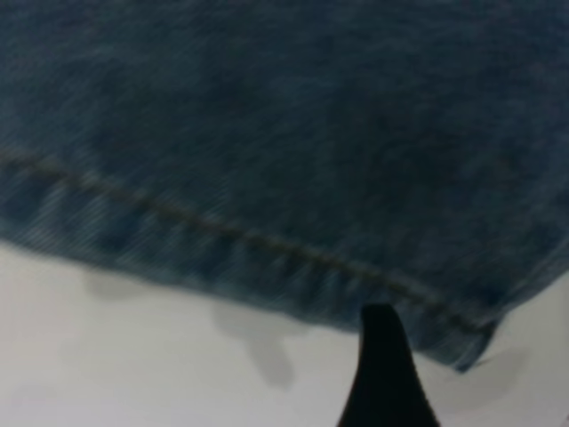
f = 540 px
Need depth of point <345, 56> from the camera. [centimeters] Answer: Around 10.2 centimeters
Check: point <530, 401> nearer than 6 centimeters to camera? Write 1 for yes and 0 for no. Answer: 0
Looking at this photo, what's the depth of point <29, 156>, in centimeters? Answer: Around 10.6 centimeters
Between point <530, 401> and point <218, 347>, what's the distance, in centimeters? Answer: Around 8.7 centimeters
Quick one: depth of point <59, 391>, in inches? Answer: Around 5.7 inches
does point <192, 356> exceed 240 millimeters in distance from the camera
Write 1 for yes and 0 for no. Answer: 0
